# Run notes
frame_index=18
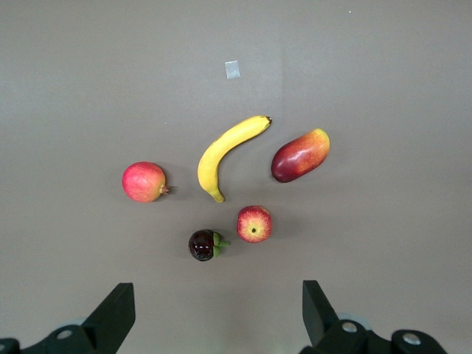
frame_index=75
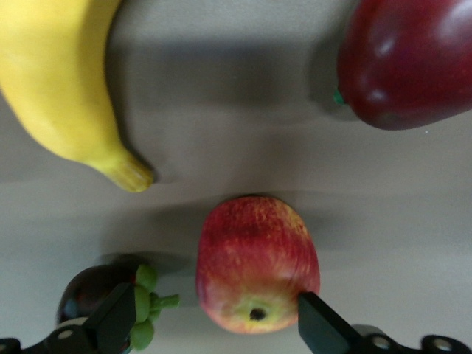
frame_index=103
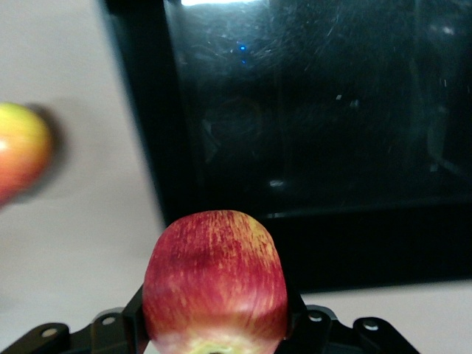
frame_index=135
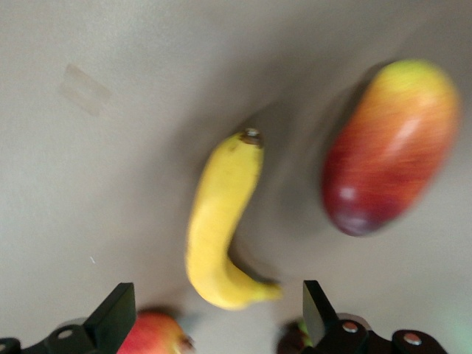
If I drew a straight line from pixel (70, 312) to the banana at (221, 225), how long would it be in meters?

Approximately 0.234 m.

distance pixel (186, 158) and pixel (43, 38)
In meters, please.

Somewhere around 0.116 m.

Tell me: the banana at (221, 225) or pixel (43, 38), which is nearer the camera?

Pixel (43, 38) sits closer.

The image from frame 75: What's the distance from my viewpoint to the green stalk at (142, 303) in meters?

0.187 m from the camera.

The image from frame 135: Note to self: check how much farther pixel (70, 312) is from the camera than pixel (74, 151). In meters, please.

Looks like 0.109 m.

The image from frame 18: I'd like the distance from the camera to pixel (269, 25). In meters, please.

0.506 m.

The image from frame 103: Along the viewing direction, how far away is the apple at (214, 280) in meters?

Its depth is about 0.120 m.

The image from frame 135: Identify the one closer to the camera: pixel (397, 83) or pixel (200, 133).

Pixel (397, 83), I think.

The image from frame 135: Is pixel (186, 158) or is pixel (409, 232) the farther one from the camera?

Pixel (409, 232) is farther.

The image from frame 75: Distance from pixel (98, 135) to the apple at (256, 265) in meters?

roughly 0.100 m

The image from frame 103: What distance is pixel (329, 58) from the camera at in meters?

Roughly 0.238 m.

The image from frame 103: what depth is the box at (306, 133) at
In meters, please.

It's about 0.267 m away.

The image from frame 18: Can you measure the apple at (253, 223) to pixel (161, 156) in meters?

~0.227 m

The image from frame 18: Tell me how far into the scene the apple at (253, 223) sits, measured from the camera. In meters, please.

Close to 0.527 m.

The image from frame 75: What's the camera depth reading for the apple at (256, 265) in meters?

It's roughly 0.142 m from the lens.

